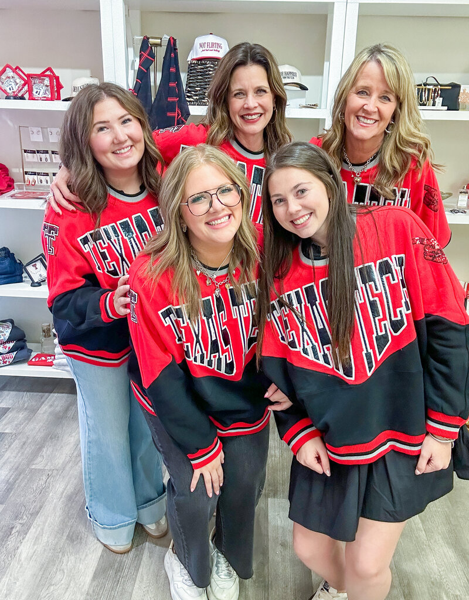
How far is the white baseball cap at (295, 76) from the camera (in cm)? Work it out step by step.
Endpoints: (278, 66), (308, 90)
Actual span ≈ 18.8 cm
Apparent span = sqrt((308 - 278)^2 + (90 - 66)^2) = 38 px
Focal length ≈ 490 px
Distance = focal length * actual span / apparent span = 490 * 18.8 / 38 = 242.4 cm
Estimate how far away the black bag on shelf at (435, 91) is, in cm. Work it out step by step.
Endpoints: (416, 92), (460, 92)
Actual span ≈ 21.6 cm
Apparent span = 460 - 416 = 44 px
Distance = focal length * actual span / apparent span = 490 * 21.6 / 44 = 240.5 cm
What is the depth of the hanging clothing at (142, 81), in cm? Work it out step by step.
Endpoints: (146, 36), (142, 105)
Actual span ≈ 32.8 cm
Apparent span = sqrt((146 - 142)^2 + (105 - 36)^2) = 69 px
Distance = focal length * actual span / apparent span = 490 * 32.8 / 69 = 232.9 cm
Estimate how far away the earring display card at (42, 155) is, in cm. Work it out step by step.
Endpoints: (40, 127), (41, 186)
Actual span ≈ 35.1 cm
Apparent span = sqrt((41 - 40)^2 + (186 - 127)^2) = 59 px
Distance = focal length * actual span / apparent span = 490 * 35.1 / 59 = 291.5 cm
